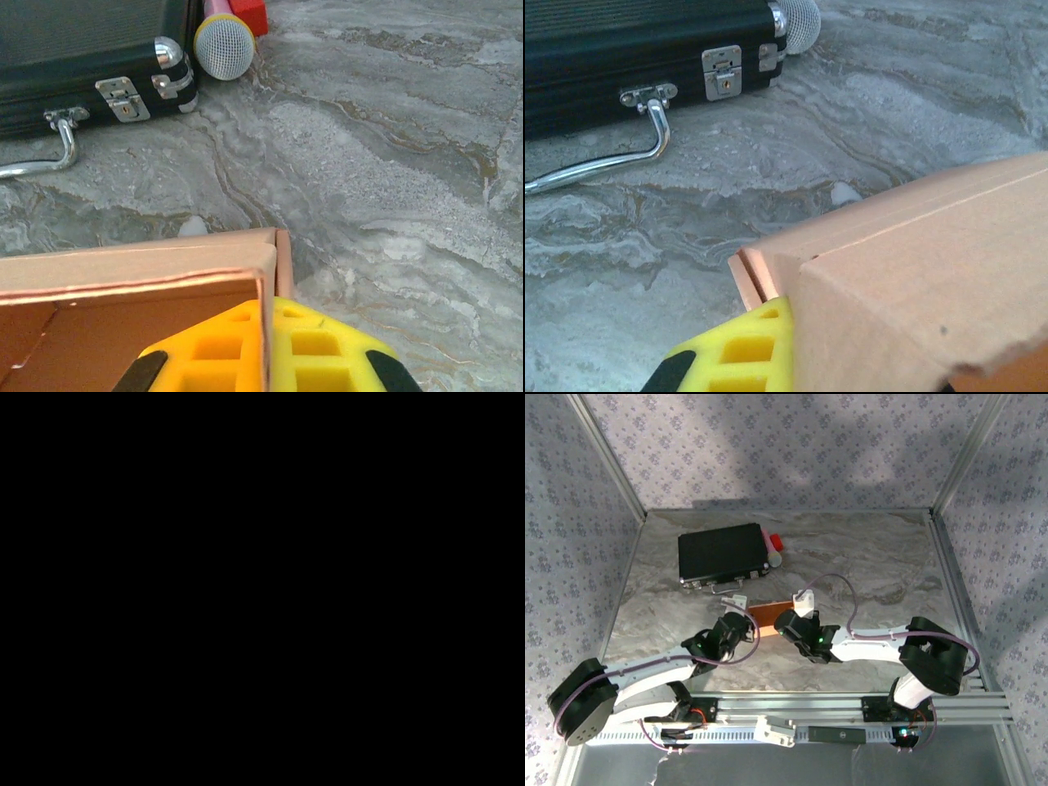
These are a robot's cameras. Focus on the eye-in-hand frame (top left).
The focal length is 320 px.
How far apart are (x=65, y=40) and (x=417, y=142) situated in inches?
10.80

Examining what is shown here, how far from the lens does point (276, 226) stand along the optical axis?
20.9 cm

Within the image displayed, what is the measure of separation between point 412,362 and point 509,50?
0.872ft

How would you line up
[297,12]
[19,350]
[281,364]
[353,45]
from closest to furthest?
[281,364] → [19,350] → [353,45] → [297,12]

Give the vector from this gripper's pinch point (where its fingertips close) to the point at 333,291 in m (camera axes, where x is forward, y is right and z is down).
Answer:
(0.089, 0.040, 0.019)

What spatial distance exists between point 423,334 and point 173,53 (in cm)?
23.5

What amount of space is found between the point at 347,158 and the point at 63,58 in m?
0.22

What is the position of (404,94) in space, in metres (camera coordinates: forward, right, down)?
(0.254, 0.113, -0.081)

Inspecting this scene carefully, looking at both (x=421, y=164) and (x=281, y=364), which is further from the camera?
(x=421, y=164)

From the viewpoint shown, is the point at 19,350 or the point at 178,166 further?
the point at 178,166

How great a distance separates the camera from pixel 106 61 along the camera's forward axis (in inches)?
8.84

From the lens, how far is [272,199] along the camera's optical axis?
0.22 m

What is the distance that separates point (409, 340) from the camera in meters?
0.17

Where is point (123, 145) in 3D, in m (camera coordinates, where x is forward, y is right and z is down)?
(0.267, -0.117, -0.043)

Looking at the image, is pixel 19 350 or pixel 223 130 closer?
pixel 19 350

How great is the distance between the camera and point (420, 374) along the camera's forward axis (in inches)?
6.15

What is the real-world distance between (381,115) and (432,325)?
15.3cm

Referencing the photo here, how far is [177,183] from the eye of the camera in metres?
0.24

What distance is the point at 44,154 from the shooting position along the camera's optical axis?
27.4 cm

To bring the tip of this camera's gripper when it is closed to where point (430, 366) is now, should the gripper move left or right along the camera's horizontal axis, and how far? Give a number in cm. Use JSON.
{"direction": "right", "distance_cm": 8.2}

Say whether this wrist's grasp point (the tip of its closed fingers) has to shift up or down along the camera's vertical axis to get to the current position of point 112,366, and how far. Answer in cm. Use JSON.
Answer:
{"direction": "down", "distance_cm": 5.8}

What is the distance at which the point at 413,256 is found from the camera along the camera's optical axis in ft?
0.61

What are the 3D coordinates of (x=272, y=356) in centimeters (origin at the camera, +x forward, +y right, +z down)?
(6.2, 0.2, 3.1)

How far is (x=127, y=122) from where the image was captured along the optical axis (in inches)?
11.05

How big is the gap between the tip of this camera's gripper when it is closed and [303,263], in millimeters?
103

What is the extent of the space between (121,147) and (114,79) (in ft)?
0.19

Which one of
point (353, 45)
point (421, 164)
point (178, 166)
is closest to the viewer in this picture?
point (421, 164)
